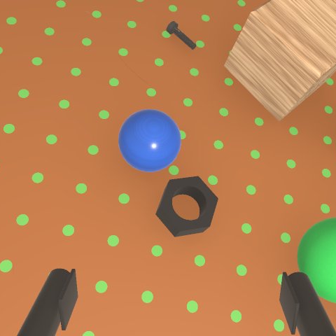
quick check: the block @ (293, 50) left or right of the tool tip Right, judging by the image.
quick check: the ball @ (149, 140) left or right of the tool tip Left, judging by the image.
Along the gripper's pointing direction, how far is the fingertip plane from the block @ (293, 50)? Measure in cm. About 9.9 cm along the axis.
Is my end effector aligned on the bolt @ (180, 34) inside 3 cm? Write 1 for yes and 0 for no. 0
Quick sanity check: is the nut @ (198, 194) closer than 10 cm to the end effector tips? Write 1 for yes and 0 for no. 1
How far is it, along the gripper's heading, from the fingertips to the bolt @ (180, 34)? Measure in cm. It's 14.7 cm.
